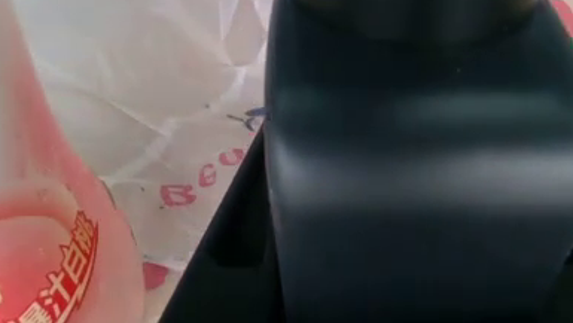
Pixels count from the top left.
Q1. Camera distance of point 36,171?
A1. 12.2 cm

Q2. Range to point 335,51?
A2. 5.5 cm

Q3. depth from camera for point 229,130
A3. 24.3 cm

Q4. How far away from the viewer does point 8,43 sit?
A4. 10.2 cm

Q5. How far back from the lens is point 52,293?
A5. 13.7 cm

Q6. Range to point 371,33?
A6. 5.5 cm

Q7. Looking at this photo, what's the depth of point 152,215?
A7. 20.7 cm

